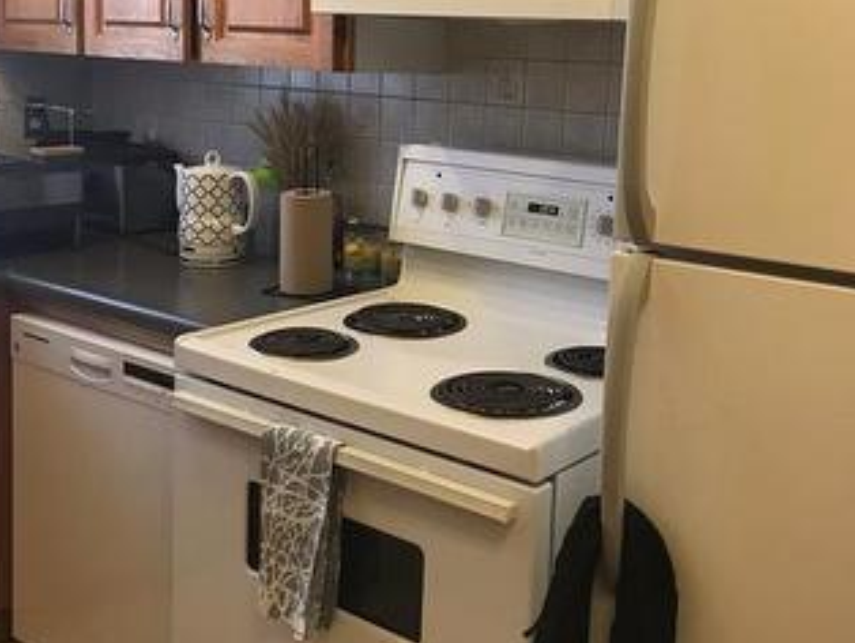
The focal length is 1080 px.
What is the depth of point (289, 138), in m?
2.564
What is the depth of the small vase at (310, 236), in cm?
225.8
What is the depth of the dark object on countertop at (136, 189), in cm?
279.3
